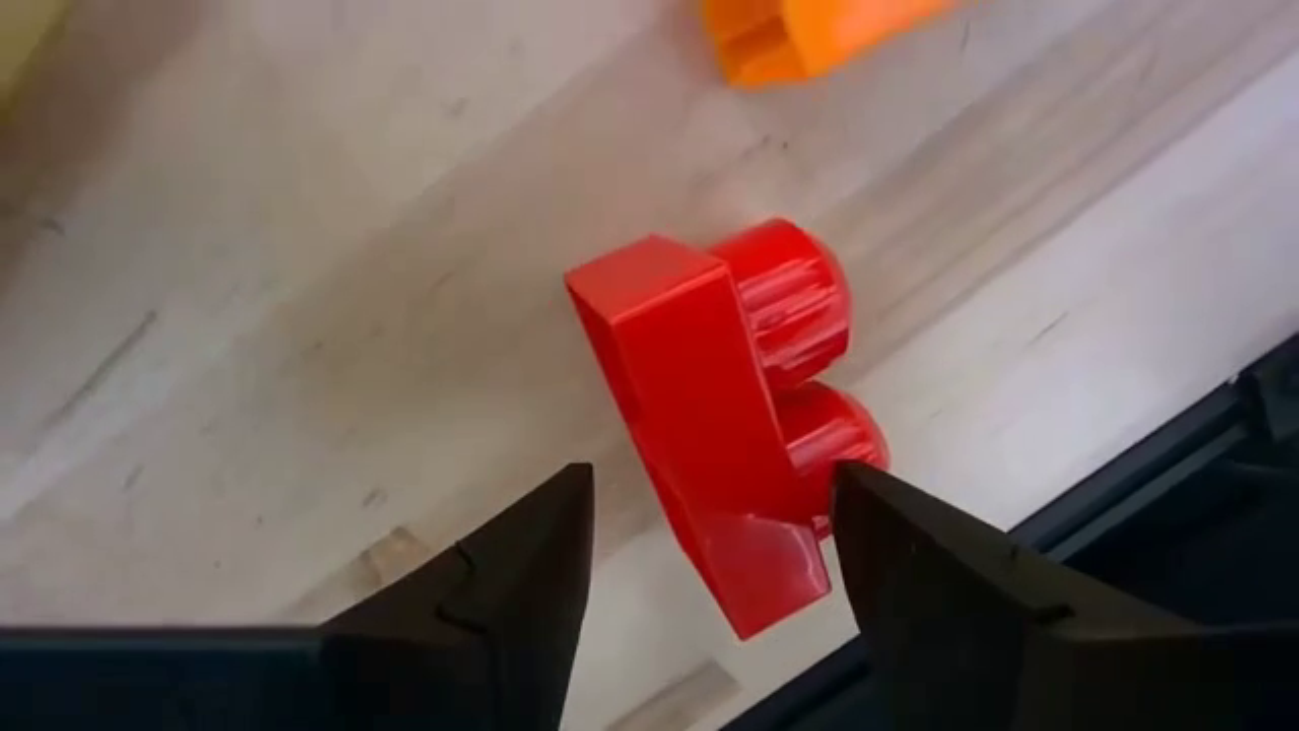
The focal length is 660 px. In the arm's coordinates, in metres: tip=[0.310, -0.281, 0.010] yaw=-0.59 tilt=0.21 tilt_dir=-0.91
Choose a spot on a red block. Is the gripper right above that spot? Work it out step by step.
Red block: at (723, 407)
Spot straight below the gripper: (715, 486)
Gap right in the picture ≈ -0.002 m
Gap up in the picture ≈ 0.019 m
Picture right, in the arm's axes = (cos(yaw), sin(yaw)) = (cos(-0.59), sin(-0.59)) = (0.831, -0.556)
Picture up, in the arm's axes = (-sin(yaw), cos(yaw)) = (0.556, 0.831)
Move = gap right * picture right + gap up * picture up = -0.002 * (0.831, -0.556) + 0.019 * (0.556, 0.831) = (0.009, 0.017) m
New position = tip + move = (0.310, -0.281) + (0.009, 0.017) = (0.319, -0.264) m
Length of the move = sqrt(0.009^2 + 0.017^2) = 0.019 m
Lined up (within 0.02 m)? 0.019 < 0.02, so yes
